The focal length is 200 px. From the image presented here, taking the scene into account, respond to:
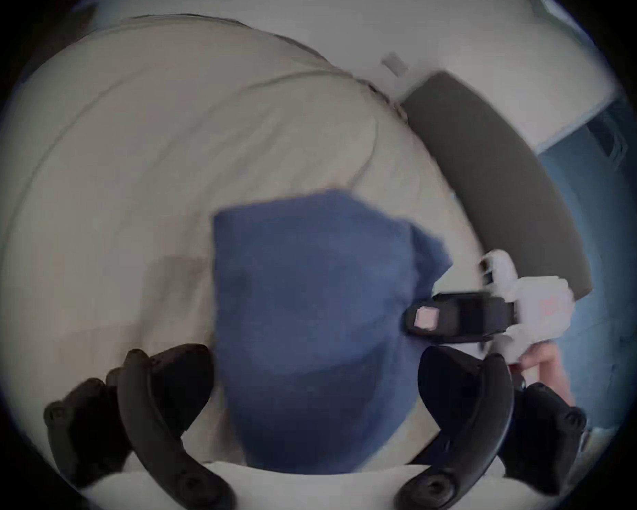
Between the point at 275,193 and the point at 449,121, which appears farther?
the point at 449,121

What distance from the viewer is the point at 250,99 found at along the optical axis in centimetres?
19.4

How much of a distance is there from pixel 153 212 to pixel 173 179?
3.1 centimetres

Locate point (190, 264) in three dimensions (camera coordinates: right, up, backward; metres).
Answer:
(-0.077, -0.006, -0.101)

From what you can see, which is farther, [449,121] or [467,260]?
[449,121]

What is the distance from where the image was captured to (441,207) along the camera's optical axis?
474mm

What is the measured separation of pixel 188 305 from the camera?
0.092m

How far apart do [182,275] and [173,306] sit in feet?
0.063

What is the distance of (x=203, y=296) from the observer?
0.326 feet

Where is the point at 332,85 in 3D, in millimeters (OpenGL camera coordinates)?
(40, 502, -432)

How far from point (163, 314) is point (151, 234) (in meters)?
0.050

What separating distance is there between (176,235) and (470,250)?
0.730 m

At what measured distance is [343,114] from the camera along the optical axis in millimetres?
343

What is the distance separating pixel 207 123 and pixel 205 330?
184 millimetres

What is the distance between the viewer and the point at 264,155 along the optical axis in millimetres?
169

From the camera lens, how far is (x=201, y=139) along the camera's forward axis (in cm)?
13.4

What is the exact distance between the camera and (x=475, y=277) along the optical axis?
467 mm

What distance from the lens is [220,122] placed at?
5.99 inches

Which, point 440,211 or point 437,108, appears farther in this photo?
point 437,108

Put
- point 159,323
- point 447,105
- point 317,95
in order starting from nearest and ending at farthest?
point 159,323
point 317,95
point 447,105

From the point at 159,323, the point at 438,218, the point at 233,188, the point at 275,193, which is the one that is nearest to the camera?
the point at 159,323

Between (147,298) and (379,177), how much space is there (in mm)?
324

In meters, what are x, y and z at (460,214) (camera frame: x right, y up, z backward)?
(0.568, 0.163, -0.638)
